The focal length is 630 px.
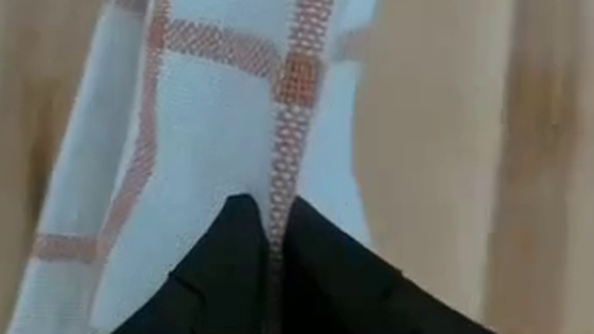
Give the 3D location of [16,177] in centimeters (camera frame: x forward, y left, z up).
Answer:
(15.4, 7.2, -0.3)

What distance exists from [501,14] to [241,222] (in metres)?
0.151

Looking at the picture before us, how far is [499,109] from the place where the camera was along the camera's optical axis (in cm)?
21.5

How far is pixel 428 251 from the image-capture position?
209 millimetres

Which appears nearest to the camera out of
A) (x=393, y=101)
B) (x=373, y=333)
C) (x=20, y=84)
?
(x=373, y=333)

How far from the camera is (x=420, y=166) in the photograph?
205mm

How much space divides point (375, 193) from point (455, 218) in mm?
31

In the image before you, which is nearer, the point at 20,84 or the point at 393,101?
the point at 20,84

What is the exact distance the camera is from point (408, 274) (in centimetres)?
20.7

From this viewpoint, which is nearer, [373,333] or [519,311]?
[373,333]

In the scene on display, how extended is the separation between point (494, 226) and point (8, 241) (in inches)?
6.02

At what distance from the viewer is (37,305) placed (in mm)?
143

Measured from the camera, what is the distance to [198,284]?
0.238 feet

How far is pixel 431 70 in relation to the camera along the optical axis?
203mm

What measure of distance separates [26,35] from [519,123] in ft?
0.522

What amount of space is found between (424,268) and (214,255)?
0.459 ft

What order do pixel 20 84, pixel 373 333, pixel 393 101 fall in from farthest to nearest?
pixel 393 101, pixel 20 84, pixel 373 333

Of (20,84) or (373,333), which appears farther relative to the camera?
(20,84)

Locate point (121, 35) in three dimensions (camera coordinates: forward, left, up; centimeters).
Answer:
(14.4, 4.2, 3.1)

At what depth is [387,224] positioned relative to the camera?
0.202m

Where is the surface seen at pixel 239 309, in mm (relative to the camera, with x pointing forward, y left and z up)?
(67, 6, -15)

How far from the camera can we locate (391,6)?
19.4 centimetres
